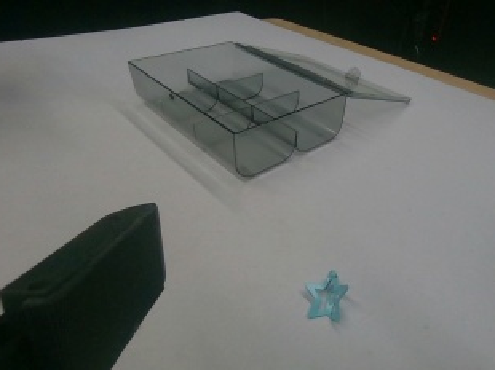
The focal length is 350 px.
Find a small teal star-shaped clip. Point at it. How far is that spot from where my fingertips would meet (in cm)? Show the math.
Where the fingertips would meet: pixel (322, 211), depth ≈ 11.2 cm
Small teal star-shaped clip: pixel (329, 291), depth ≈ 20.0 cm
Ahead = object depth − fingertip depth = 20.0 − 11.2 = 8.8 cm
Right of the fingertips ≈ 1.1 cm
Down from the fingertips ≈ 5.1 cm
Total distance = √(ahead² + right² + down²) = √(8.8² + 1.1² + 5.1²) = 10.2 cm
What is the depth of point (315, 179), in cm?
28.4
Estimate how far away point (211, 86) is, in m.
0.36
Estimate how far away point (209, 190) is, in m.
0.27
